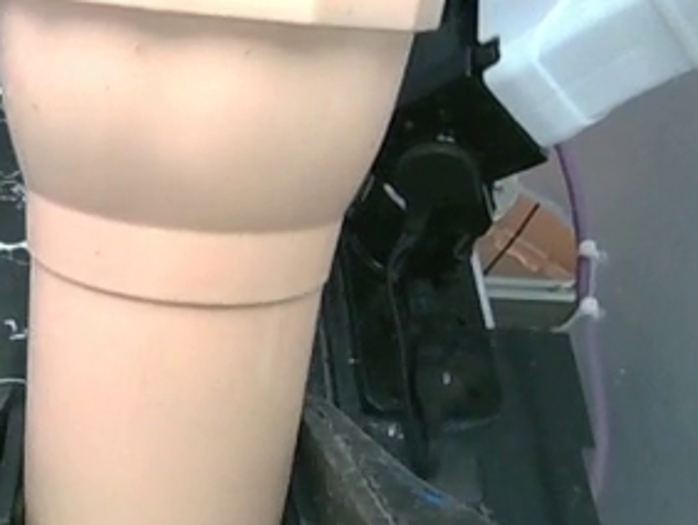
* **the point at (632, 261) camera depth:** 23 in
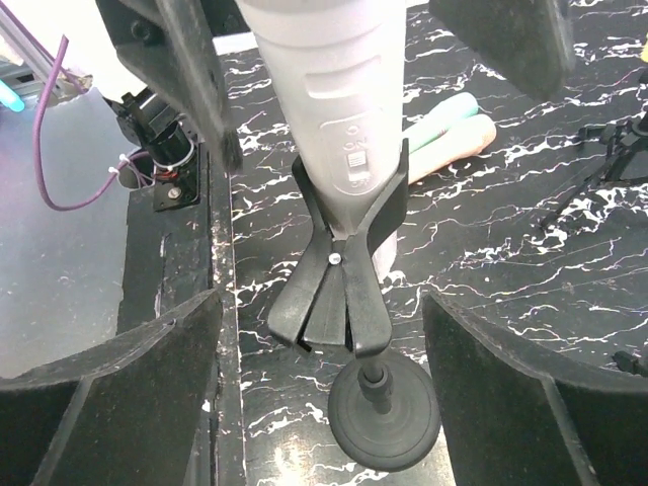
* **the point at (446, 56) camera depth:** 25 in
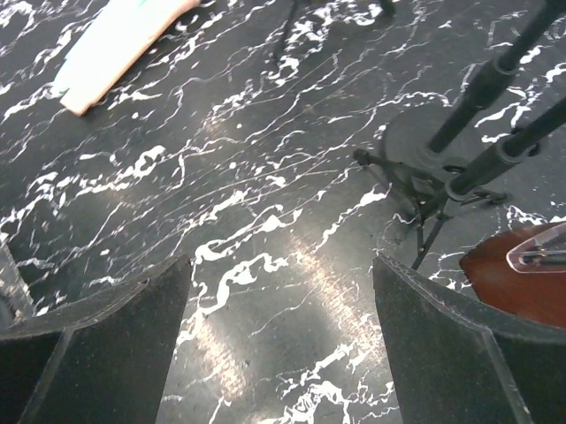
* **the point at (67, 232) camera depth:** 15 in
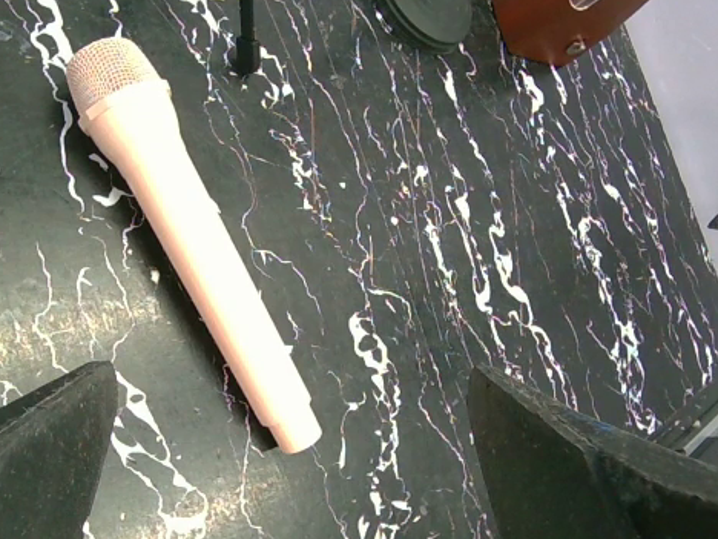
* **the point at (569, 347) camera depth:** 21 in
